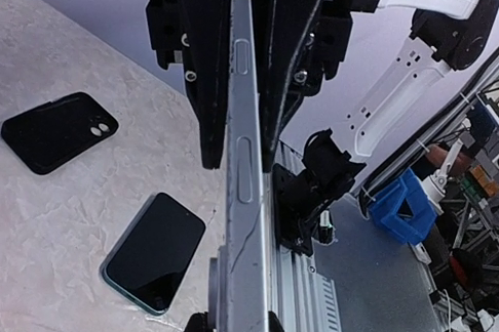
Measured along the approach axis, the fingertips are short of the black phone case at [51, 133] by 28.3 cm.
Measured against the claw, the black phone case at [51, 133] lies left.
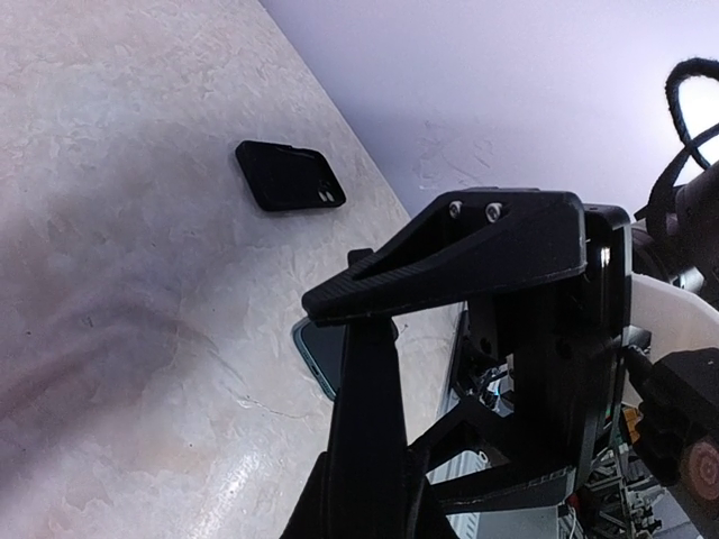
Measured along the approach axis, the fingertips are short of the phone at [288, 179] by 33.7 cm.
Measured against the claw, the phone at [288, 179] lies left.
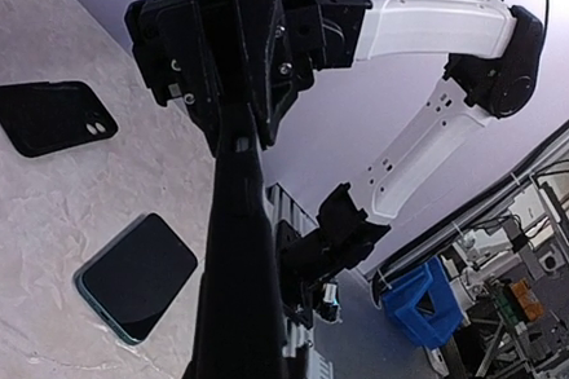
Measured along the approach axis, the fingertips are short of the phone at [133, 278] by 22.2 cm.
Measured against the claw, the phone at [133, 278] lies left.
